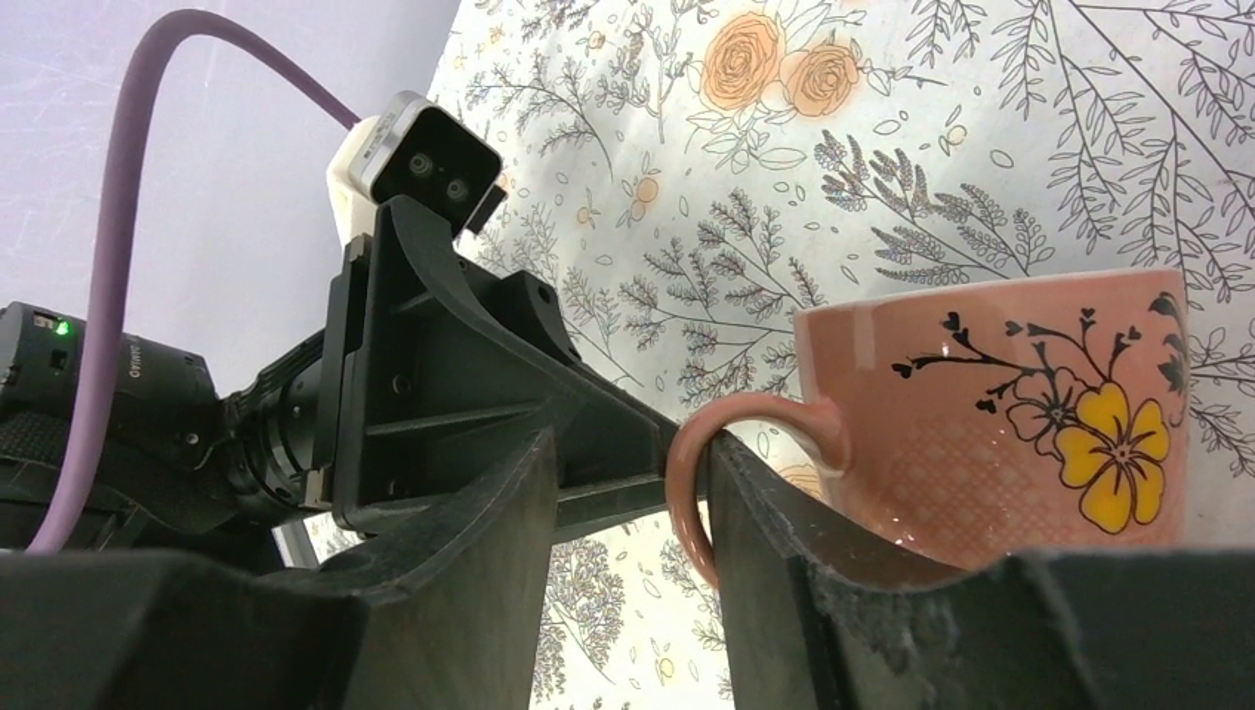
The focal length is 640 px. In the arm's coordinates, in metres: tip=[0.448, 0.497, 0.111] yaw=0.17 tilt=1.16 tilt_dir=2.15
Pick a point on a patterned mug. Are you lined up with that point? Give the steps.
Patterned mug: at (986, 420)
Spot straight below the gripper: (630, 440)
Offset right in the image ~ 0.069 m
Offset up in the image ~ 0.003 m
Image right, in the arm's axes = (cos(yaw), sin(yaw)) = (cos(0.17), sin(0.17)) = (0.986, 0.169)
Image up, in the arm's axes = (-sin(yaw), cos(yaw)) = (-0.169, 0.986)
Move = offset right * image right + offset up * image up = 0.069 * (0.986, 0.169) + 0.003 * (-0.169, 0.986) = (0.068, 0.015) m
Goal = tip + move = (0.448, 0.497) + (0.068, 0.015) = (0.516, 0.512) m
Distance to move = sqrt(0.068**2 + 0.015**2) = 0.070 m
Lined up (within 0.02 m)? 0.070 >= 0.02, so no
